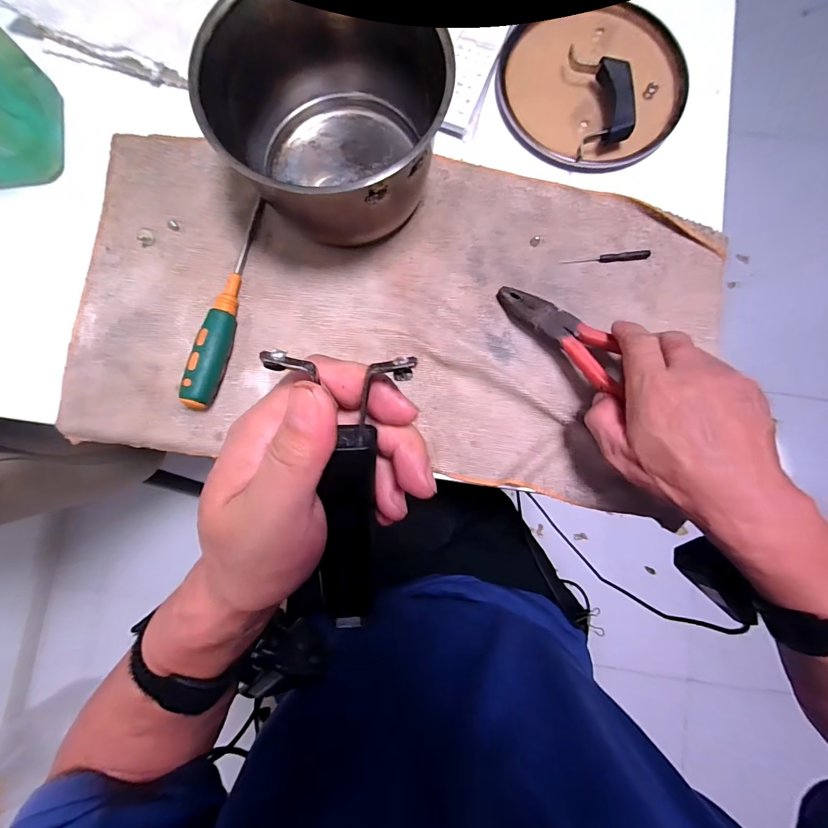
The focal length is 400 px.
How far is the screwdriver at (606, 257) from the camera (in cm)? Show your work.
Edges: (560, 263), (651, 254)
Real size across the line of sight ≈ 8.5 cm
Size in the image = √((651 − 560)² + (263 − 254)²) = 91 px
Depth = focal length × real size ÷ size in the image = 400 × 8.5 ÷ 91 = 37.4 cm
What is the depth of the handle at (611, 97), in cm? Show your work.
Edges: (571, 46), (580, 160)
Real size across the line of sight ≈ 10.7 cm
Size in the image = √((580 − 571)² + (160 − 46)²) = 114 px
Depth = focal length × real size ÷ size in the image = 400 × 10.7 ÷ 114 = 37.5 cm
